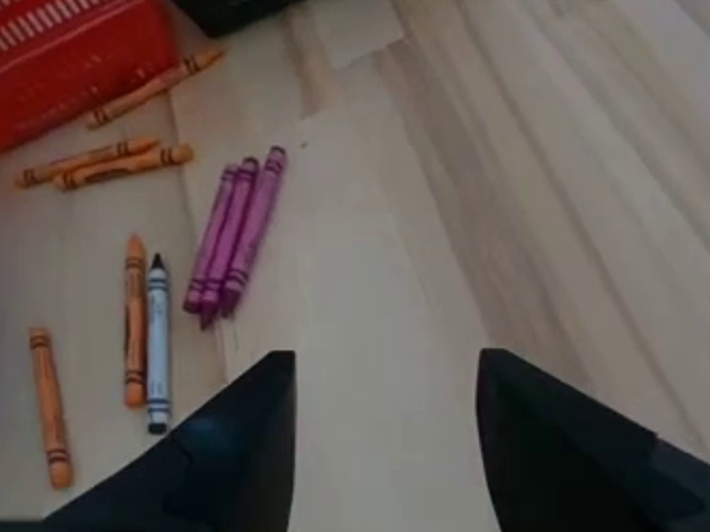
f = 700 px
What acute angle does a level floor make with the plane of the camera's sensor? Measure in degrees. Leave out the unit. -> 33
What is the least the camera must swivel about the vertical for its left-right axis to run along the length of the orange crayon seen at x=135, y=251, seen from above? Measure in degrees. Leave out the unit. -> 79
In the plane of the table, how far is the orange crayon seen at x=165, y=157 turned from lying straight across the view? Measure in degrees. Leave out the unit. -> 3
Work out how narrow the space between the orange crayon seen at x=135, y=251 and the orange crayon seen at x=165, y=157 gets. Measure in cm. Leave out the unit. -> 4.5
